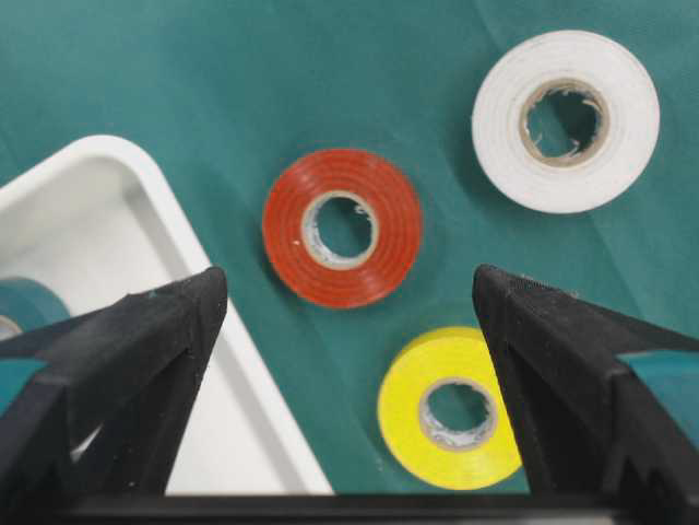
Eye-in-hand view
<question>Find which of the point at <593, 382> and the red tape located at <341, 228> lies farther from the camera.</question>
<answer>red tape located at <341, 228></answer>
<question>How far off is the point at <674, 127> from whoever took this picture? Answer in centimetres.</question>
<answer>30.0</answer>
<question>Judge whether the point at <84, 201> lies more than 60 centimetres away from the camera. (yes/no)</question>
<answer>No</answer>
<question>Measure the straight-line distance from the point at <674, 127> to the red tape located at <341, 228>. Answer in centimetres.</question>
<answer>15.5</answer>
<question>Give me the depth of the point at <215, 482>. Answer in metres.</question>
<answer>0.372</answer>
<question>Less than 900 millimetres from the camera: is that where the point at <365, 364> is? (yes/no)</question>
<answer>Yes</answer>
